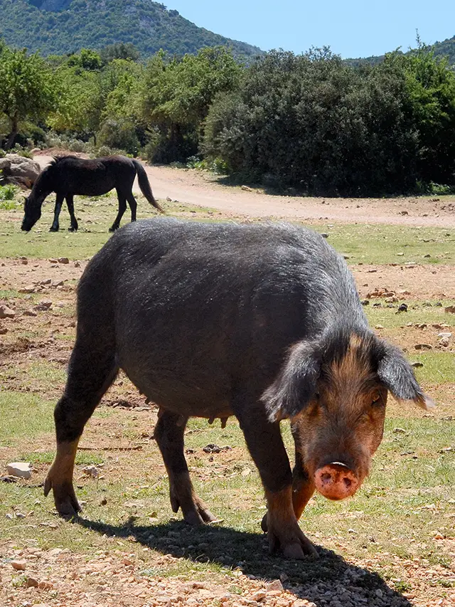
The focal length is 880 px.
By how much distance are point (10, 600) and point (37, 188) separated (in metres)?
19.2

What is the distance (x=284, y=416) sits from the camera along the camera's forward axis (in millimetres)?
4223

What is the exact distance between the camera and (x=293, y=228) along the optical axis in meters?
5.31

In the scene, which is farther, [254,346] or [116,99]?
[116,99]

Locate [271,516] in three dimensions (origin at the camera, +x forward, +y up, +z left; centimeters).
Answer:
(475, -114, -24)

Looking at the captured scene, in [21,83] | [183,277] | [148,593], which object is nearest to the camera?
[148,593]

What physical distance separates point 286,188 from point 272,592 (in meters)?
32.8

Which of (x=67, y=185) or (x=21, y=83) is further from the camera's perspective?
(x=21, y=83)

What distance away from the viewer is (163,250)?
586cm

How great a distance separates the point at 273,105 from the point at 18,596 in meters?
35.0

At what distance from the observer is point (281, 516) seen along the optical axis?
15.4 ft

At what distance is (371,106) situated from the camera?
36.1m

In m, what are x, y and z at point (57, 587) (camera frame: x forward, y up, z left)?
(4.31, -1.39, 0.83)

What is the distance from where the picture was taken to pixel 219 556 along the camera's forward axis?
4.80m

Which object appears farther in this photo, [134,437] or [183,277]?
[134,437]

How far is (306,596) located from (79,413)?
2501mm

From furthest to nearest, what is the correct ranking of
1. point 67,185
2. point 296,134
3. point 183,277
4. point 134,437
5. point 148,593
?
point 296,134 → point 67,185 → point 134,437 → point 183,277 → point 148,593

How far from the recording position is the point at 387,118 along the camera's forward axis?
1423 inches

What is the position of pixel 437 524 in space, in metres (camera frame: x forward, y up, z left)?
(5.16, -1.29, -1.23)

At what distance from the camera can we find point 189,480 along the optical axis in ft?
19.1

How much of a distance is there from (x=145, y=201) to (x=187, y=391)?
82.9ft

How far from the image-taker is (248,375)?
4.86 meters

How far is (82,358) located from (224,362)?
145 cm
